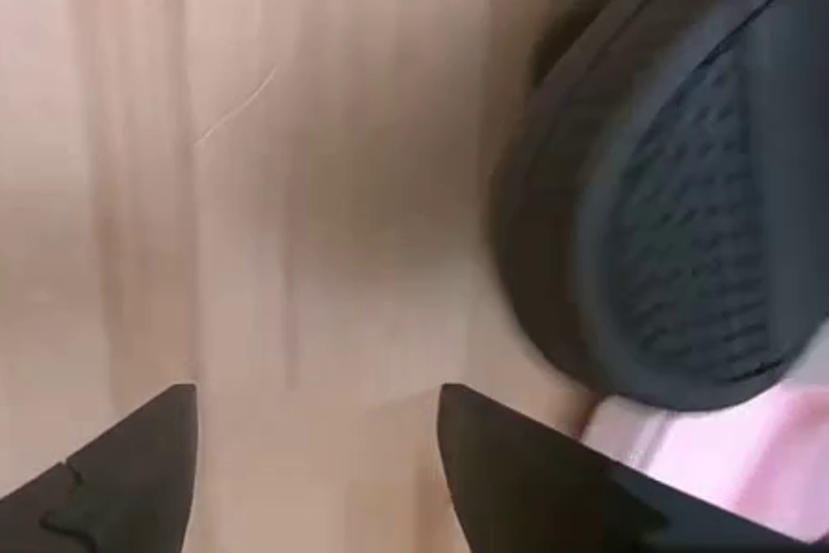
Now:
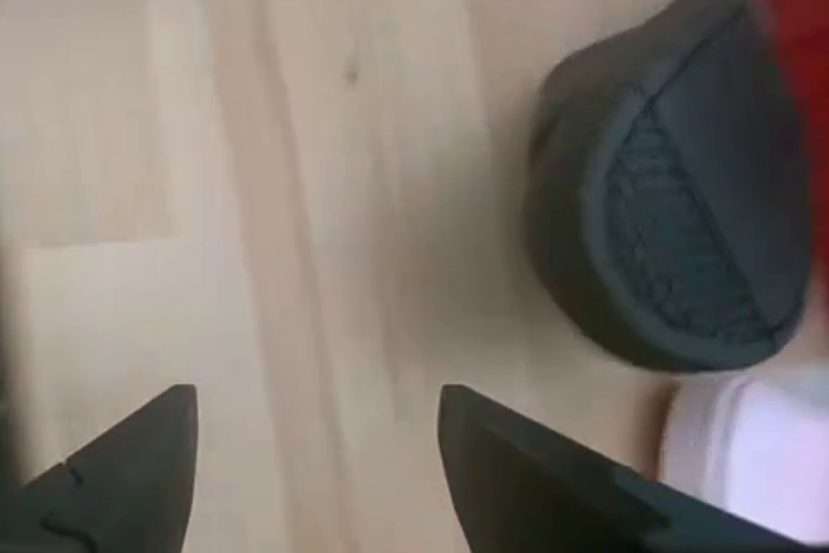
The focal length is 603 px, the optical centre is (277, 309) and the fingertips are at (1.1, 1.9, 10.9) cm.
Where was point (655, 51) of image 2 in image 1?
out of view
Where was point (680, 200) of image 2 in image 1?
[728, 192]
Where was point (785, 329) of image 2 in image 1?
[787, 360]
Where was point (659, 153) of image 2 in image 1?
[726, 110]
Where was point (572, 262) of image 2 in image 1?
[543, 275]
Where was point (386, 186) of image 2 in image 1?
[323, 67]
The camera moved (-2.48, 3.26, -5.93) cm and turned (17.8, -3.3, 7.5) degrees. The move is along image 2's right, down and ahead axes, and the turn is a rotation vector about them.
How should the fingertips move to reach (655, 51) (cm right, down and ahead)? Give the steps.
Same point in image 1: out of view, so can't triangulate
Estimated depth ~ 18.5 cm
Right of the camera ~ 11.8 cm
Down from the camera ~ -8.1 cm
From the fingertips = (right, down, depth) - fingertips = (11.8, -8.1, 18.5) - (1.1, 1.9, 10.9) = (10.7, -10.0, 7.6) cm
Between the fingers? no
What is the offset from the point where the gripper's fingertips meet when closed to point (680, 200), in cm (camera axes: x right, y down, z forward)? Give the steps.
Same point in image 1: (728, 192)
Lens distortion: small
With the camera's turn undone = (728, 192) rotated by (-17.8, 3.3, -7.5) degrees = (764, 318)
Parallax in y = 318 - 200 = 118 px
Pixels from centre = 318 - 309 = 9 px
Depth = (focal length * move down - pixels from centre * move ahead) / parallax = (603 * 3.26 - 9 * (-5.93)) / 118 = (1965.78 - (-53.37)) / 118 = 2019.15 / 118 = 17.1 cm
Right of the camera ~ 11.6 cm
Down from the camera ~ -3.1 cm
From the fingertips = (right, down, depth) - fingertips = (11.6, -3.1, 17.1) - (1.1, 1.9, 10.9) = (10.5, -5.0, 6.2) cm
Between the fingers? no
